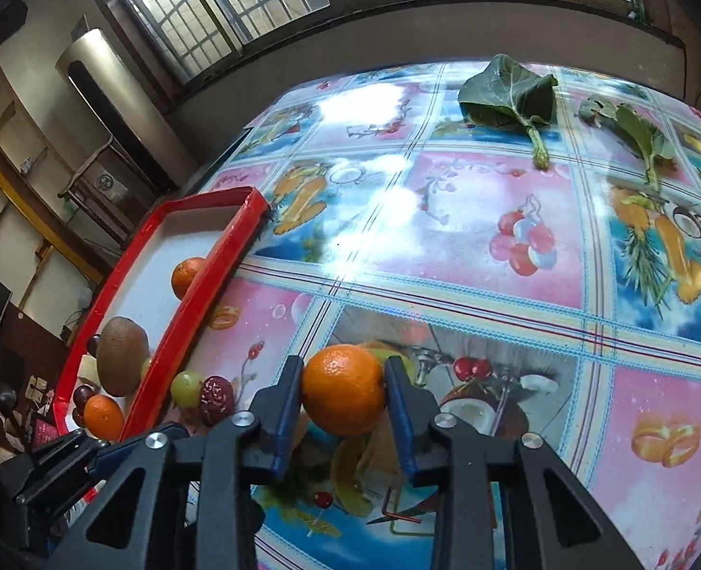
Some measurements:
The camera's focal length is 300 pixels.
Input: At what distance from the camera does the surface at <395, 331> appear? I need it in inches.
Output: That's 5.4 inches.
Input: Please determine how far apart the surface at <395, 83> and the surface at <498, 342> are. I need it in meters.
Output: roughly 0.335 meters
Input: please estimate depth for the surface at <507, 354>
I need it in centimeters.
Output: The surface at <507, 354> sits about 11.2 centimeters away.
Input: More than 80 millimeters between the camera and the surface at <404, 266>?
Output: yep
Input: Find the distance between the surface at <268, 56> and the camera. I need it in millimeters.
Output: Estimated at 975 millimeters.
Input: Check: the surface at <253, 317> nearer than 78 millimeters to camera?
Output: nope
